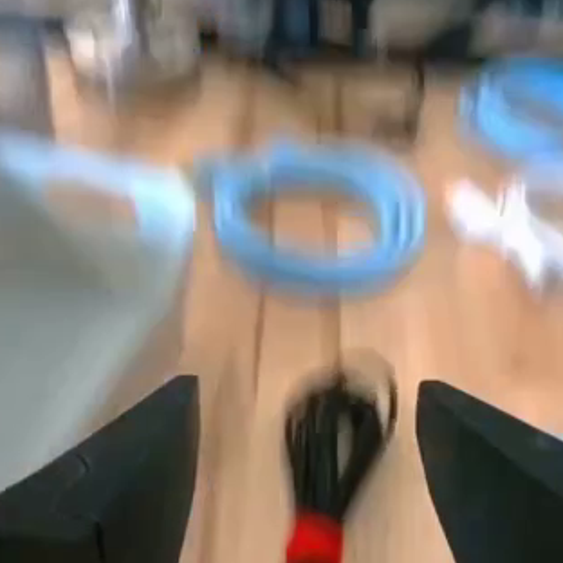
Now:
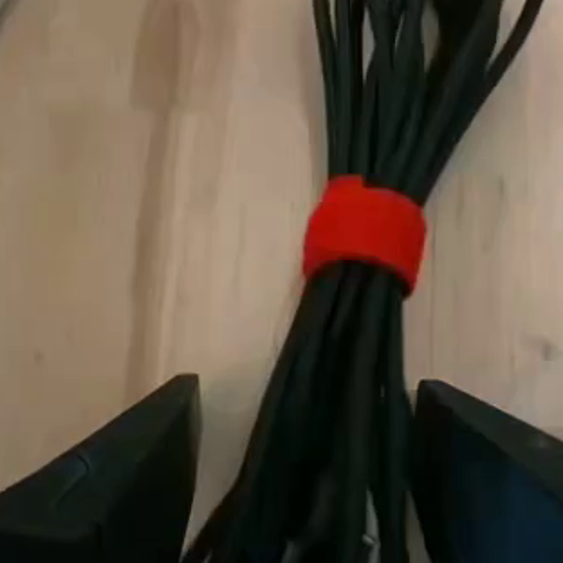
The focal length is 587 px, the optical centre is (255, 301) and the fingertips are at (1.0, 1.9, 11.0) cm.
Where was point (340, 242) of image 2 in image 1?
[304, 545]
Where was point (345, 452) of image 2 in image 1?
out of view
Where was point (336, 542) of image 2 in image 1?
out of view
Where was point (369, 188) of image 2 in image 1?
[313, 513]
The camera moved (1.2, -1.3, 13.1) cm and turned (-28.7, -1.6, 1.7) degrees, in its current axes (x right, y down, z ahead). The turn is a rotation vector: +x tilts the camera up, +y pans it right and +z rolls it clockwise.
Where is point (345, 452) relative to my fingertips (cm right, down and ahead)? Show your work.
In image 1: out of view, so can't triangulate
Depth ≈ 9.4 cm
Right of the camera = (x − centre x) × depth ÷ focal length = (345 − 255) × 9.4 ÷ 587 = 1.4 cm
Down from the camera = (y − centre y) × depth ÷ focal length = (452 − 301) × 9.4 ÷ 587 = 2.4 cm
Offset = (right, down, depth) − fingertips = (1.4, 2.4, 9.4) − (1.0, 1.9, 11.0) = (0.4, 0.5, -1.6) cm
Between the fingers? yes
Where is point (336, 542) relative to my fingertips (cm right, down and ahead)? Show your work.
In image 1: out of view, so can't triangulate
Depth ≈ 9.2 cm
Right of the camera = (x − centre x) × depth ÷ focal length = (336 − 255) × 9.2 ÷ 587 = 1.3 cm
Down from the camera = (y − centre y) × depth ÷ focal length = (542 − 301) × 9.2 ÷ 587 = 3.8 cm
Offset = (right, down, depth) − fingertips = (1.3, 3.8, 9.2) − (1.0, 1.9, 11.0) = (0.3, 1.9, -1.8) cm
Between the fingers? maybe
